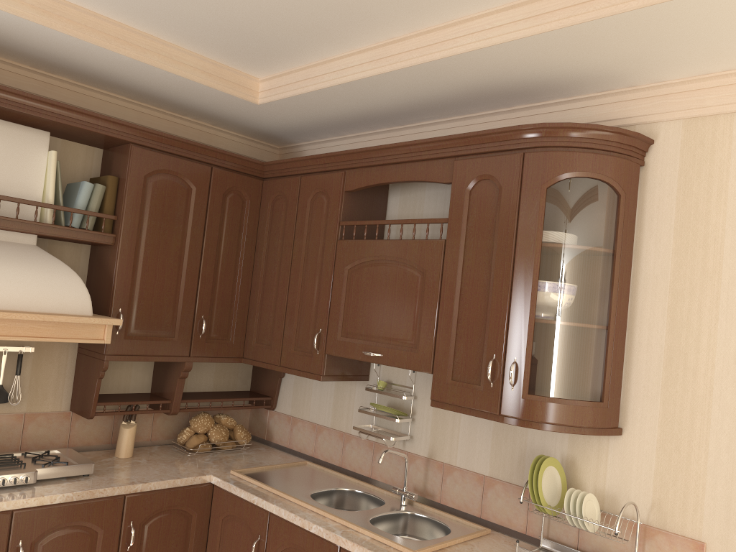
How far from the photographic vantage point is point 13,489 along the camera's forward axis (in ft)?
7.65

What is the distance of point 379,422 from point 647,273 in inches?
54.1

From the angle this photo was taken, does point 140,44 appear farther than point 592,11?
Yes

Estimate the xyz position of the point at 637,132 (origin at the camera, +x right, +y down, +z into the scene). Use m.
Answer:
(0.91, -0.48, 2.15)

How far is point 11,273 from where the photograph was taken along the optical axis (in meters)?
2.43

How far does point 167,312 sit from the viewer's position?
115 inches

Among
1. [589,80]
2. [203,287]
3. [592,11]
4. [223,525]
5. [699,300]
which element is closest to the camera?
[592,11]

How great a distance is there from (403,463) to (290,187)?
1.40 meters

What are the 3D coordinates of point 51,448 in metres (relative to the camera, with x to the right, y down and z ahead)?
(-1.42, 0.78, 2.86)

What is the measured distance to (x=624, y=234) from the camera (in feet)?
7.07

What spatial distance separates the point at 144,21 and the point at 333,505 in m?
2.10

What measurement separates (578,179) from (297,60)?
122 centimetres

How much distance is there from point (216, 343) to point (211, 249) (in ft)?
1.50

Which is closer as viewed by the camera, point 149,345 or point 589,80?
point 589,80

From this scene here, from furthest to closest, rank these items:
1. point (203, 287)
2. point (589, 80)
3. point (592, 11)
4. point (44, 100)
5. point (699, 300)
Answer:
point (203, 287) > point (44, 100) > point (589, 80) > point (699, 300) > point (592, 11)

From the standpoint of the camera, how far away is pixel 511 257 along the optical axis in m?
2.20

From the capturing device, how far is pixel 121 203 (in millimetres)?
2779

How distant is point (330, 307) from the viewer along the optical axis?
2.81 meters

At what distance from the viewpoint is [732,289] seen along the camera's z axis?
199 cm

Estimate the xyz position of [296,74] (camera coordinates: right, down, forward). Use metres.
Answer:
(-0.30, -0.85, 2.69)

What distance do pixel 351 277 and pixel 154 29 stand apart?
124cm

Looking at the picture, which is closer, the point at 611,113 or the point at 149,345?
the point at 611,113

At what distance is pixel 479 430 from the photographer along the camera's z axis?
8.43 feet
